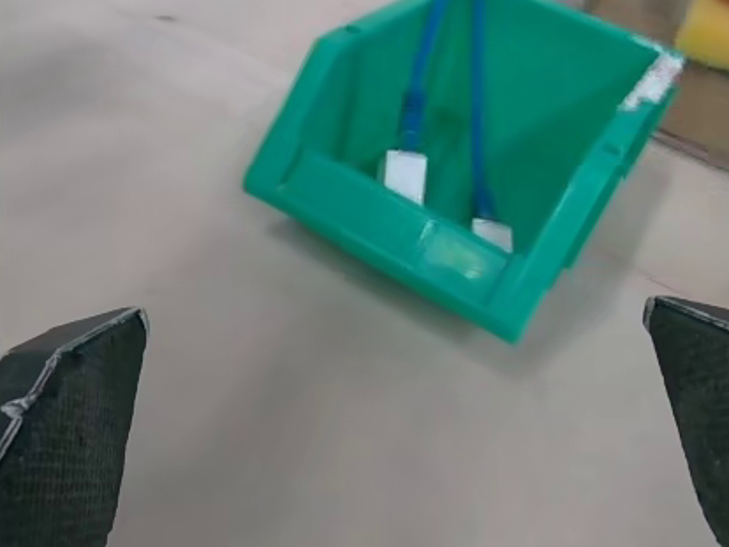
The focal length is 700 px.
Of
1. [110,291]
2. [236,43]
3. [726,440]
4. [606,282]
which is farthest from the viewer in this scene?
[236,43]

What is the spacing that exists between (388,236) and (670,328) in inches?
6.35

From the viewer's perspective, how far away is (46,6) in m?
0.383

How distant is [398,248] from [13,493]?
0.198m

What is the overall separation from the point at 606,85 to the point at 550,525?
0.704ft

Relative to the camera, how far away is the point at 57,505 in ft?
0.230

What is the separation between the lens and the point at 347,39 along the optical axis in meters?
0.257

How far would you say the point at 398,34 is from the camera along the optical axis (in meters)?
0.287

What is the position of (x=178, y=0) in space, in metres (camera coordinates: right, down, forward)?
(-0.116, -0.170, 0.421)

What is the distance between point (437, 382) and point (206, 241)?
0.104 metres

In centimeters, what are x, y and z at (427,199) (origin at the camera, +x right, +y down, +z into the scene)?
(2.8, -3.4, 31.9)

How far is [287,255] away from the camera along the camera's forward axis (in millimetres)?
276

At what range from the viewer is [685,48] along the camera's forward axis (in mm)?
398

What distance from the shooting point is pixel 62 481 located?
0.233ft

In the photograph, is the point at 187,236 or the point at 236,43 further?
the point at 236,43

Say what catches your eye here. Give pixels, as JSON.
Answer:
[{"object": "cable", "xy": [478, 21]}, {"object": "coupler", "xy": [493, 234]}]

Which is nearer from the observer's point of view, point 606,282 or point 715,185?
point 606,282

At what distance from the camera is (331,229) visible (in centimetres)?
25.9
